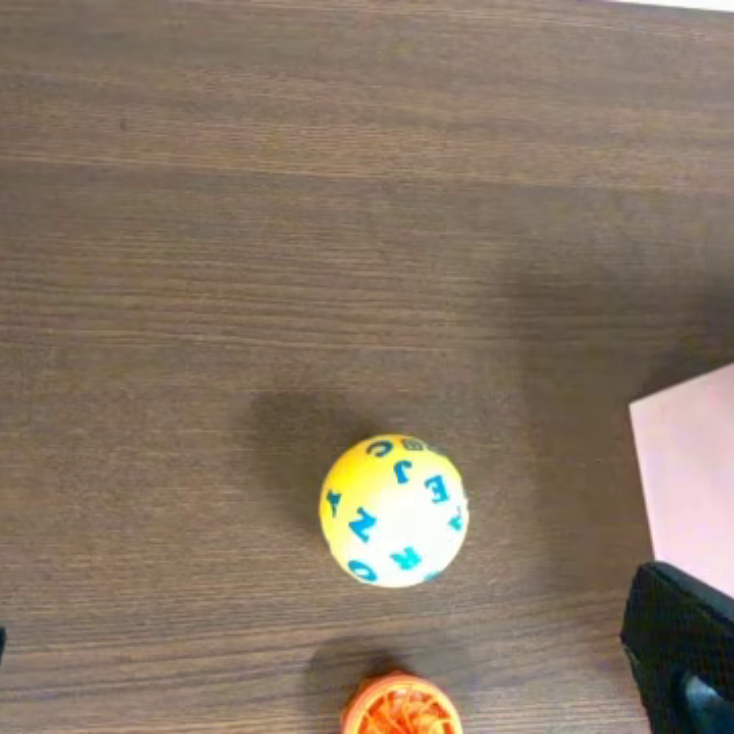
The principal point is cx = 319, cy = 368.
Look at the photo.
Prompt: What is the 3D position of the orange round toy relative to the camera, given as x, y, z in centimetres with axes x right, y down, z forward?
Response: (3.5, 14.6, 28.9)

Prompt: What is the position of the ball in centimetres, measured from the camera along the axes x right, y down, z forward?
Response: (3.0, 5.7, 27.1)

